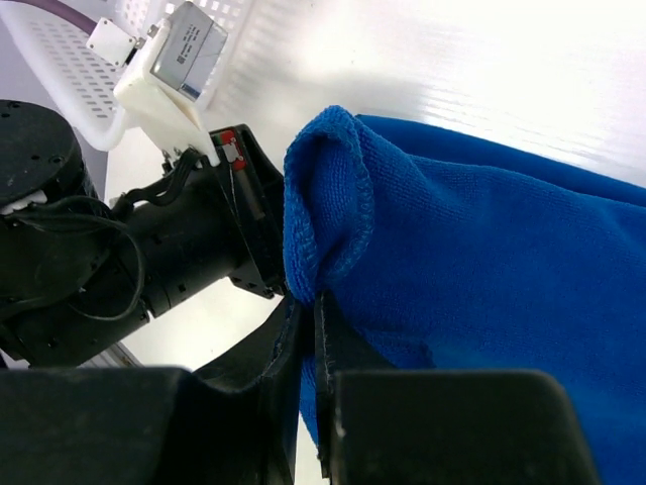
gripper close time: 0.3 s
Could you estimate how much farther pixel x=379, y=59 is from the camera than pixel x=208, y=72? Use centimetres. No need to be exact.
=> 8 centimeters.
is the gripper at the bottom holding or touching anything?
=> Yes, its fingertips are on the left edge of a blue towel.
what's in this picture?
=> A black gripper pinching a blue towel over a white surface, with another black robot arm at the left and part of a white perforated basket behind it.
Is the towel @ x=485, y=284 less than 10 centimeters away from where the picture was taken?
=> No
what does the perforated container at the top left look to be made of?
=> It looks like white plastic.
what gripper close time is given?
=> The gripper close time is 0.3 s.
